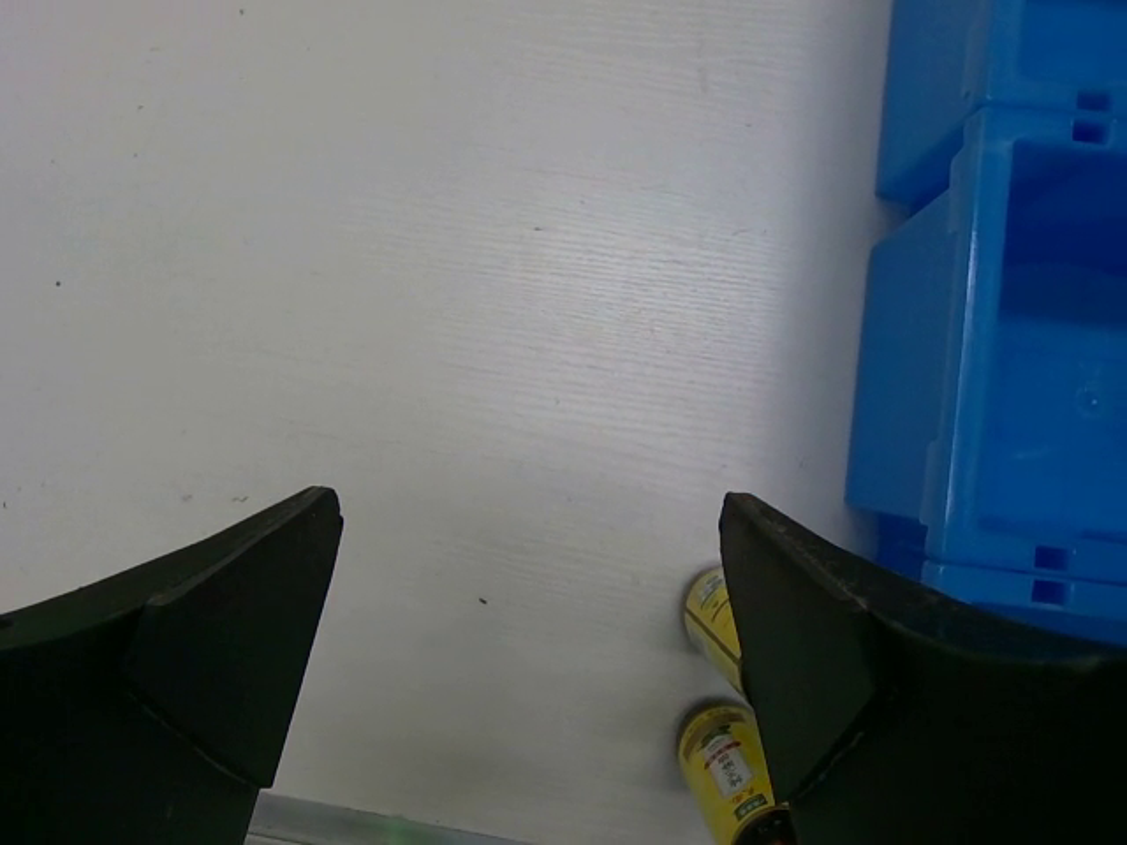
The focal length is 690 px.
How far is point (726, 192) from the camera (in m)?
0.342
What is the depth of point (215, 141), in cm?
35.1
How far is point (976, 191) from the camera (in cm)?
22.7
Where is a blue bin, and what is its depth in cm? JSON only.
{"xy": [983, 404], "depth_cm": 22.5}
